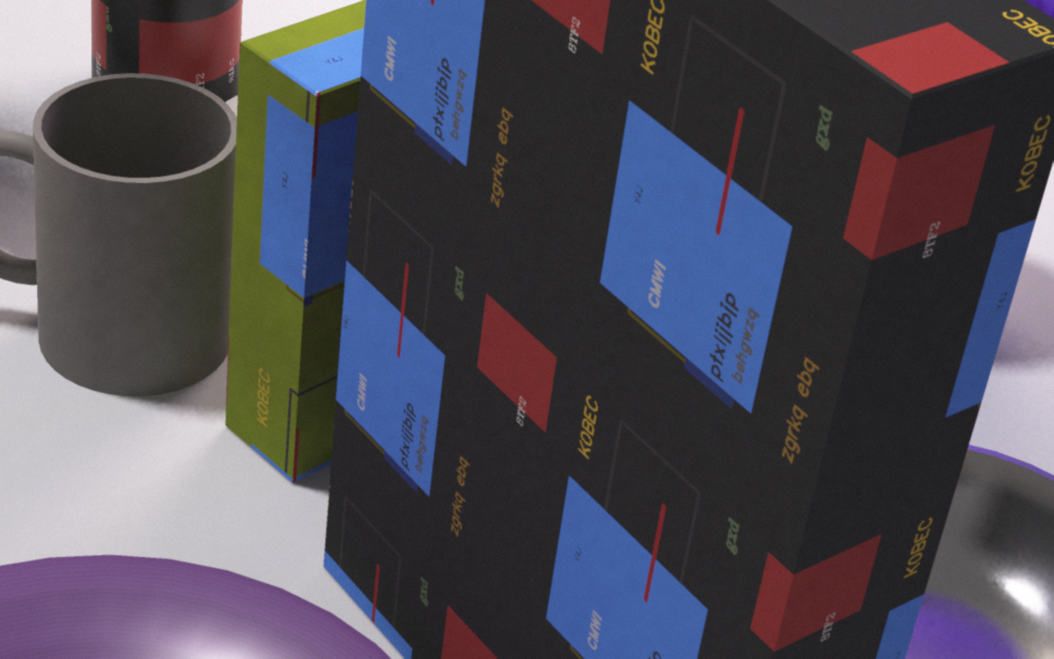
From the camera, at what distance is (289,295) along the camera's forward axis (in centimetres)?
77.3

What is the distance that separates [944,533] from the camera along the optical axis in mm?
814

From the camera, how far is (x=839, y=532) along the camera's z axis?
56.3cm

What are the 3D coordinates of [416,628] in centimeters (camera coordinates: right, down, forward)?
(-3.7, 9.9, 73.9)

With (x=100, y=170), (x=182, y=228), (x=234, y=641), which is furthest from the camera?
(x=100, y=170)

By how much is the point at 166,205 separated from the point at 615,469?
25.5 centimetres

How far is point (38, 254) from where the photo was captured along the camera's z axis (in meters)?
0.836

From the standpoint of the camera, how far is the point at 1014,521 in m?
0.810

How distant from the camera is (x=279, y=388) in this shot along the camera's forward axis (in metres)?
0.800

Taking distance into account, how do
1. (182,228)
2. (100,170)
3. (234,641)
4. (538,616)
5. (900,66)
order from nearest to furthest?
1. (900,66)
2. (538,616)
3. (234,641)
4. (182,228)
5. (100,170)

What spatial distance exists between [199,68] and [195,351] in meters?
0.178

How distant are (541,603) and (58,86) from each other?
0.455 meters

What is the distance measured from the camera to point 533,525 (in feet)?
2.159

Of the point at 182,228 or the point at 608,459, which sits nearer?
the point at 608,459

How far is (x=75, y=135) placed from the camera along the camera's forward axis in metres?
0.847

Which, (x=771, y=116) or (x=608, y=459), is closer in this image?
(x=771, y=116)

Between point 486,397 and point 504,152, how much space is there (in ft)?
0.271

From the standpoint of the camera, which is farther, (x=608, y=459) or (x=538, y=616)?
(x=538, y=616)

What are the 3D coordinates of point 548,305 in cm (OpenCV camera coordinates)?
(0.6, -0.7, 61.7)

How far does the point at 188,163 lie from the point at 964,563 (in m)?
0.331

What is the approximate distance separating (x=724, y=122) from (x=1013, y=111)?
0.069 meters

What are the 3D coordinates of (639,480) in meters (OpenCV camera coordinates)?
(0.030, 0.041, 0.605)

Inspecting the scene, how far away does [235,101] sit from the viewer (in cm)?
95.7
